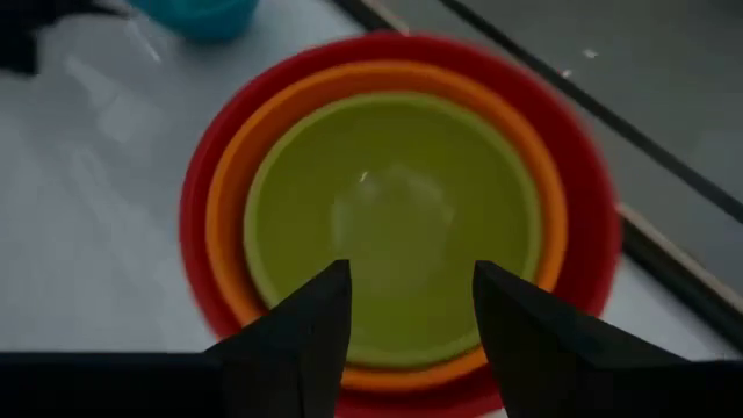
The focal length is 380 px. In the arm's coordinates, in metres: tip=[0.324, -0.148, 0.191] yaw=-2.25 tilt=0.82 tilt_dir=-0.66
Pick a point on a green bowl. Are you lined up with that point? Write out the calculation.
Green bowl: pixel (395, 209)
Where the gripper would land, going straight down: (393, 351)
Error right in the picture ~ 0.003 m
Error up in the picture ~ 0.100 m
Picture right, in the arm's axes = (cos(yaw), sin(yaw)) = (cos(-2.25), sin(-2.25)) = (-0.628, -0.778)
Picture up, in the arm's axes = (-sin(yaw), cos(yaw)) = (0.778, -0.628)
Move = error right * picture right + error up * picture up = 0.003 * (-0.628, -0.778) + 0.100 * (0.778, -0.628) = (0.076, -0.065) m
New position = tip + move = (0.324, -0.148) + (0.076, -0.065) = (0.400, -0.213) m
Distance to move = sqrt(0.076**2 + (-0.065)**2) = 0.100 m
Lined up (within 0.02 m)? 0.100 >= 0.02, so no
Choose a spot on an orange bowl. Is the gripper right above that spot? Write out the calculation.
Orange bowl: pixel (229, 221)
Where the gripper would land, going straight down: (393, 351)
Error right in the picture ~ -0.106 m
Error up in the picture ~ 0.069 m
Picture right, in the arm's axes = (cos(yaw), sin(yaw)) = (cos(-2.25), sin(-2.25)) = (-0.628, -0.778)
Picture up, in the arm's axes = (-sin(yaw), cos(yaw)) = (0.778, -0.628)
Move = error right * picture right + error up * picture up = -0.106 * (-0.628, -0.778) + 0.069 * (0.778, -0.628) = (0.120, 0.039) m
New position = tip + move = (0.324, -0.148) + (0.120, 0.039) = (0.444, -0.109) m
Distance to move = sqrt(0.120**2 + 0.039**2) = 0.126 m
Lined up (within 0.02 m)? 0.126 >= 0.02, so no
